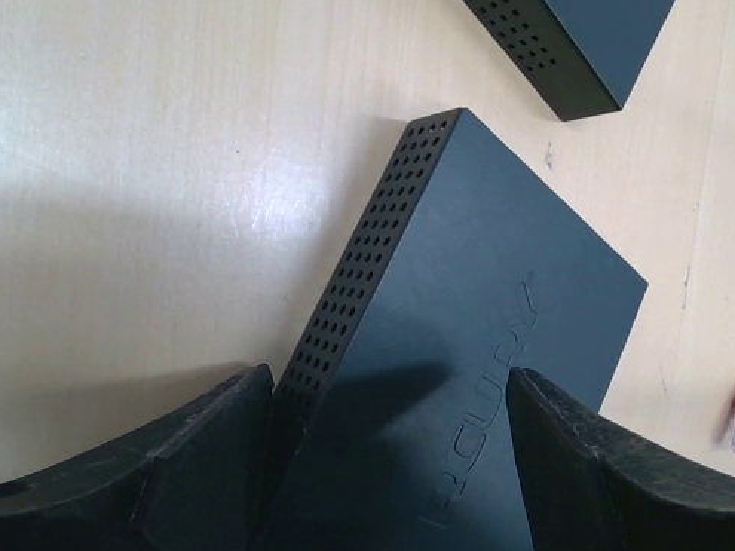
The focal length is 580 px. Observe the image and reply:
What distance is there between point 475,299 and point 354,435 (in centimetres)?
4.9

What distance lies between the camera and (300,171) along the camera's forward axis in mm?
154

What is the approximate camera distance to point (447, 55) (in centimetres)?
17.6

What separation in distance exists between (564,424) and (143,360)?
9.5 centimetres

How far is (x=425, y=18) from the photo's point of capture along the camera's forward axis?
0.561 ft

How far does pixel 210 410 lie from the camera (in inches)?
4.46

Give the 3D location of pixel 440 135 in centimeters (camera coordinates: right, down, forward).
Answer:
(1.9, -3.6, 15.2)

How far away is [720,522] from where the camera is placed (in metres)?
0.045

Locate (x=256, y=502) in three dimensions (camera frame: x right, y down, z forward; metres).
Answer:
(-0.026, 0.053, 0.134)

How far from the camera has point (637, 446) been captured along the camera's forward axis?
0.088 meters

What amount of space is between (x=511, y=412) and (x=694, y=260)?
0.162 m

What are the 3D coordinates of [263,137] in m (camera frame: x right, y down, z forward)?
(-0.026, -0.034, 0.149)

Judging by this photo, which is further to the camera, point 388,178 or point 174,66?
point 388,178

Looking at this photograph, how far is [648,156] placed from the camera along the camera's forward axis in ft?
0.749

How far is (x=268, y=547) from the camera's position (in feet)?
0.421

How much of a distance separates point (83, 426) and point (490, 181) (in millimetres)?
115

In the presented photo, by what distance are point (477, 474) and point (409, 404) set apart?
0.106ft

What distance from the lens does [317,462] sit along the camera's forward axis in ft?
0.439

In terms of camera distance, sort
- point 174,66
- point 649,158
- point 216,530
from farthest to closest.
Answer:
point 649,158 → point 174,66 → point 216,530

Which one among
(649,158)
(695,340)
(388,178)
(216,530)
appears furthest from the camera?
(695,340)

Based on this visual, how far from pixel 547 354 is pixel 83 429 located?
0.123 meters

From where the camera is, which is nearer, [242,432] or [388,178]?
[242,432]

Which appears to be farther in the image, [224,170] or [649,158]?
[649,158]
